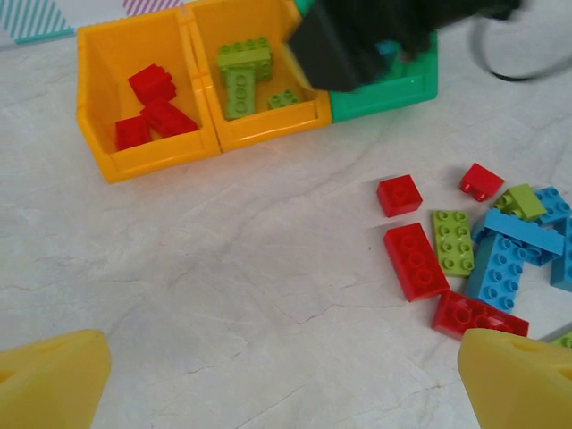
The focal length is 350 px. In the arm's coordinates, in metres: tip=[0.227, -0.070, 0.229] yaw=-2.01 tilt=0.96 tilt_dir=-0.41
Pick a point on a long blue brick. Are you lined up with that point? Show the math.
Long blue brick: at (499, 261)
Going straight down, the gripper lands at: (294, 388)
Error right in the picture ≈ 0.172 m
Error up in the picture ≈ 0.092 m
Picture right, in the arm's axes = (cos(yaw), sin(yaw)) = (cos(-2.01), sin(-2.01)) = (-0.425, -0.905)
Picture up, in the arm's axes = (-sin(yaw), cos(yaw)) = (0.905, -0.425)
Move = error right * picture right + error up * picture up = 0.172 * (-0.425, -0.905) + 0.092 * (0.905, -0.425) = (0.010, -0.195) m
New position = tip + move = (0.227, -0.070) + (0.010, -0.195) = (0.237, -0.265) m
Distance to move = sqrt(0.010^2 + (-0.195)^2) = 0.195 m
Lined up (within 0.02 m)? 0.195 >= 0.02, so no
